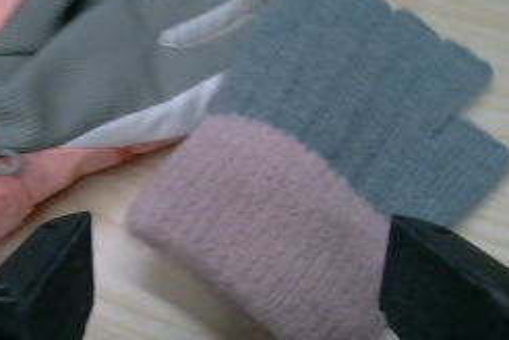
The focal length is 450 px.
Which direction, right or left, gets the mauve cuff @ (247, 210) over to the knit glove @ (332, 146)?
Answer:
right
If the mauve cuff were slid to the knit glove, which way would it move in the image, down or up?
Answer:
up
